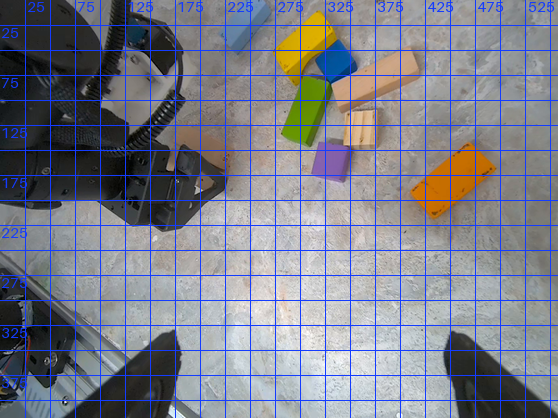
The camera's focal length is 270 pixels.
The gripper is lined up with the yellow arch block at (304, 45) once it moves 0 cm to the left and 9 cm up.
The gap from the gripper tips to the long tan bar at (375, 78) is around 22 cm.
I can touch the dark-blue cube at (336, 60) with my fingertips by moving 3 cm to the right, 8 cm up and 23 cm forward.
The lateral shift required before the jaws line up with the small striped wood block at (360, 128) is 5 cm to the right.
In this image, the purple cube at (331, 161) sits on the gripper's right.
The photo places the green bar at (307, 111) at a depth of 27 cm.
